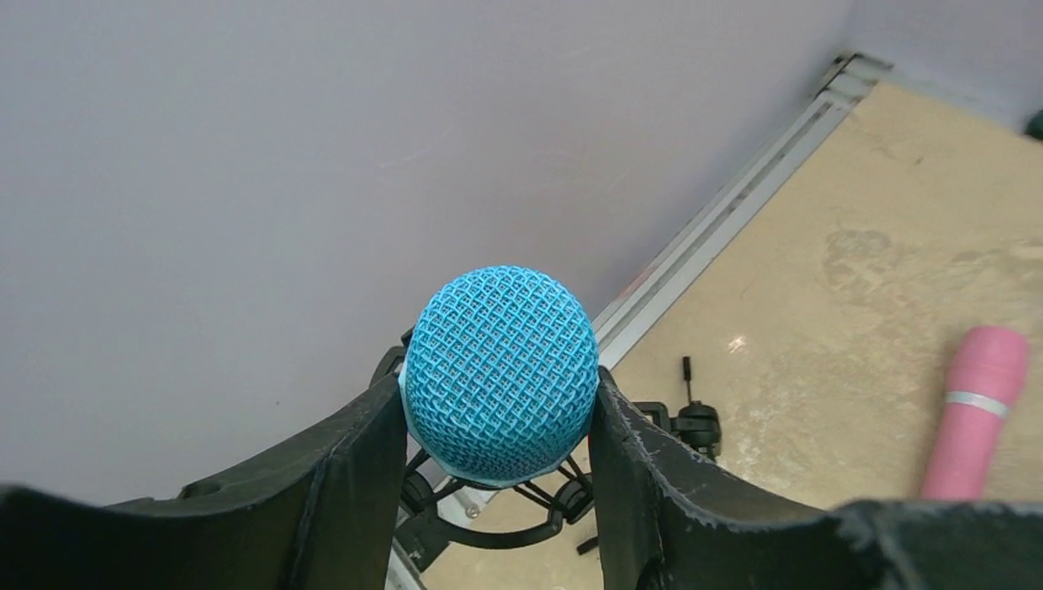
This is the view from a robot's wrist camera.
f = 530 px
Query: To get to the blue microphone at (497,377), must the pink microphone at (990,361) move right or left in the picture?
Result: left
Query: To reach the pink microphone at (990,361), which is stationary, would the blue microphone at (497,377) move closer to the camera or farther from the camera?
Result: farther
Query: Would a finger opening of 5.9 centimetres be too small for the blue microphone at (497,377)? Yes or no?
Result: no
